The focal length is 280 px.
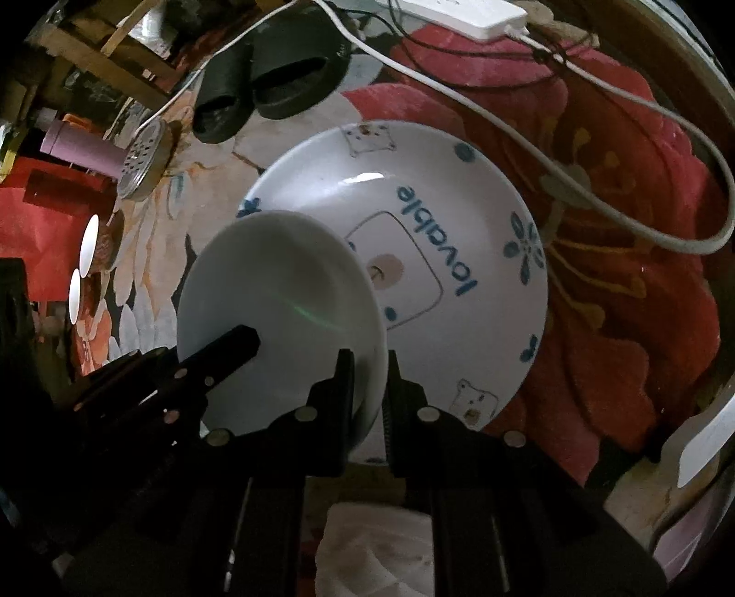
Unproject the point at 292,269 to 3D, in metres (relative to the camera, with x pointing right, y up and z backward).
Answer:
(-0.032, 0.011, -0.127)

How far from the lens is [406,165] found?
0.15 meters

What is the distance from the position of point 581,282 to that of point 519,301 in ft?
0.25

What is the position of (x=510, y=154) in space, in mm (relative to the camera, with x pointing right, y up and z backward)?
(109, 102, -169)

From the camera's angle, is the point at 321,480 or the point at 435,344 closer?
the point at 435,344

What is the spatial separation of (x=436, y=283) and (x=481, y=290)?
25 mm

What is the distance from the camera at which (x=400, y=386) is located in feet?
0.30

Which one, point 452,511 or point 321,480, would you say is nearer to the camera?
point 452,511

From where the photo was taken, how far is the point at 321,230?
96 millimetres

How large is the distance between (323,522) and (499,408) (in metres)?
0.19

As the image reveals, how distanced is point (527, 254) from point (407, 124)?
0.289 feet

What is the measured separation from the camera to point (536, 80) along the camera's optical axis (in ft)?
0.53

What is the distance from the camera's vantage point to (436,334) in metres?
0.15

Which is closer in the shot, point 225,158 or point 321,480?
point 321,480

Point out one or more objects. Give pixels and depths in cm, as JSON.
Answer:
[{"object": "printed plate", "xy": [460, 230], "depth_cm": 14.3}]

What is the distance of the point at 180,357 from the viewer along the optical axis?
119 millimetres

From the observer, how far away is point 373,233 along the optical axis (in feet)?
0.53

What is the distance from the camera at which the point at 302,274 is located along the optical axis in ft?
0.42
